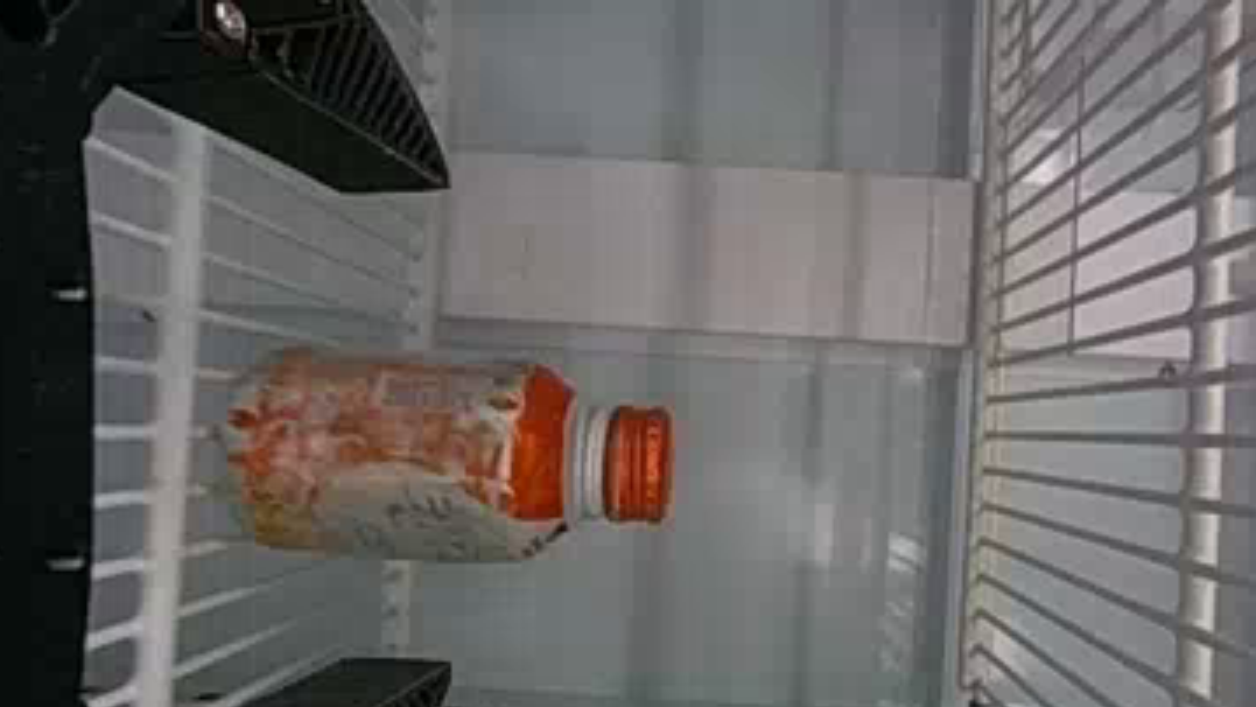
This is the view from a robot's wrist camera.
Question: For a viewer looking at a mirror reflection of this photo, which item sits on the left-hand side, the orange-capped bottle at (400, 460) or the orange cap at (638, 453)?
A) the orange-capped bottle B) the orange cap
Answer: B)

Question: A lid slides in horizontally and hides the orange-capped bottle at (400, 460) only after hiding the orange cap at (638, 453). From which side of the image does it enter: right or left?
A) left B) right
Answer: B)

